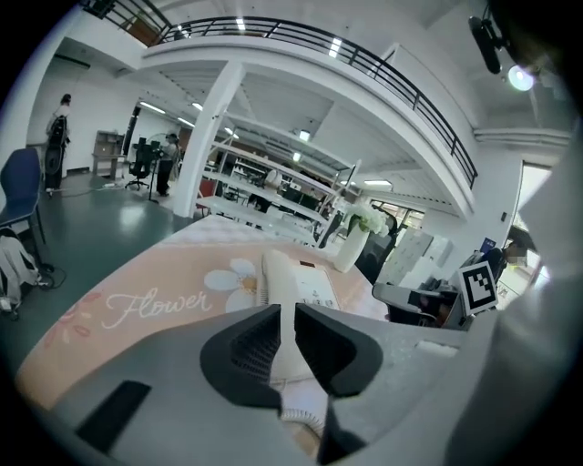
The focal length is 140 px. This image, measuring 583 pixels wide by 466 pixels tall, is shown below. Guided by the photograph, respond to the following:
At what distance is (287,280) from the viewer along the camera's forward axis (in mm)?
211

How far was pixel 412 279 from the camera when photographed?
7.952 feet

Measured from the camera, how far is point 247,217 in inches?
74.24

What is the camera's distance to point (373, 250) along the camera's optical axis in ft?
3.56

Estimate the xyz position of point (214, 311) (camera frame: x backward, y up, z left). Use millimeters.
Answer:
(-181, -123, 117)

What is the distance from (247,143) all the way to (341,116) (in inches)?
171.62

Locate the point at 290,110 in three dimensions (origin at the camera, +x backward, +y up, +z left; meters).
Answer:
(-2.415, 2.683, -0.006)

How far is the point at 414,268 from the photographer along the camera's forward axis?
248.3cm

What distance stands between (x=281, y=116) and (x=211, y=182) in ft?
7.98

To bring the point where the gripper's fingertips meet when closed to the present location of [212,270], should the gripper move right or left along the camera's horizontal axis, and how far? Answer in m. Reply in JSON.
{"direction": "left", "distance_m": 0.168}

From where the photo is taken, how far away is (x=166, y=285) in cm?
17.4

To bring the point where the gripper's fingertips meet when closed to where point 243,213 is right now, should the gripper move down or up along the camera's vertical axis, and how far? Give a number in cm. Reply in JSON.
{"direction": "up", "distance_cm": 34.0}

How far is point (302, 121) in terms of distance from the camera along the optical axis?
2683 mm

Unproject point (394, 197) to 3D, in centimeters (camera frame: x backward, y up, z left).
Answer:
(-406.1, 126.4, -368.7)

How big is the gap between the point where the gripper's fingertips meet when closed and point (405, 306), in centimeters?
14.6

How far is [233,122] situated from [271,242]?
2.09m

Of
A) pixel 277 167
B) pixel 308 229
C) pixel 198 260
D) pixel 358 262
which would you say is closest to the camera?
pixel 198 260

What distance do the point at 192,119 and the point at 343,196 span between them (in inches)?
254.80

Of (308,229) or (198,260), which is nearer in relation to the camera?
(198,260)

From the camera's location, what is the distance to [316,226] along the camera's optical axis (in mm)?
2478

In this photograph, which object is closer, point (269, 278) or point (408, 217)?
point (269, 278)

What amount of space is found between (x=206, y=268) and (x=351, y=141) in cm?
355.0

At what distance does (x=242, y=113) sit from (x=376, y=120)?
3331 millimetres

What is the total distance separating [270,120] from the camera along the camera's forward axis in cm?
316.6

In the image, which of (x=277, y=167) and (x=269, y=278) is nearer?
(x=269, y=278)

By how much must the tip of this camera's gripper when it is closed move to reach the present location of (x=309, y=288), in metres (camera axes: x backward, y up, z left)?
(-0.142, -0.055, -0.029)

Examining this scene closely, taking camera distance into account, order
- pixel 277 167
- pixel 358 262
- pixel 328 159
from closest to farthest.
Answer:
pixel 358 262 < pixel 277 167 < pixel 328 159
